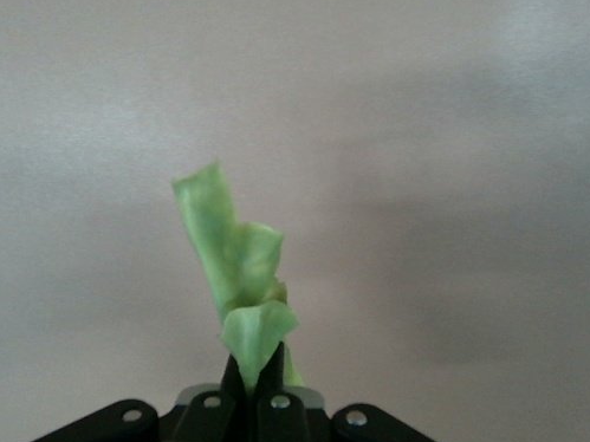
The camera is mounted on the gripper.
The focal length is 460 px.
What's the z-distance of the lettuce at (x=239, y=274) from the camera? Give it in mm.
143 millimeters
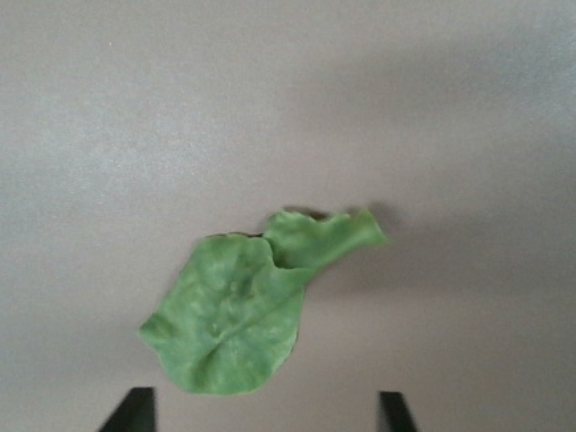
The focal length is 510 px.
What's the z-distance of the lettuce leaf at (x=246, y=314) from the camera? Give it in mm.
275 millimeters
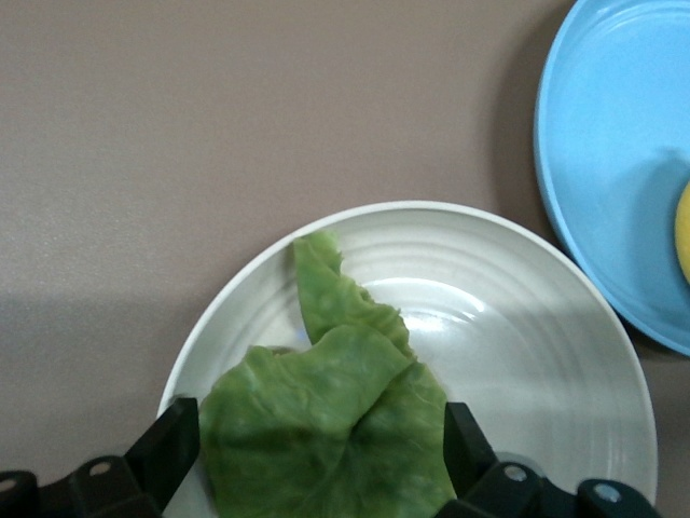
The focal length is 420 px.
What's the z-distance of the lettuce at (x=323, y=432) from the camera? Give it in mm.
158 millimeters
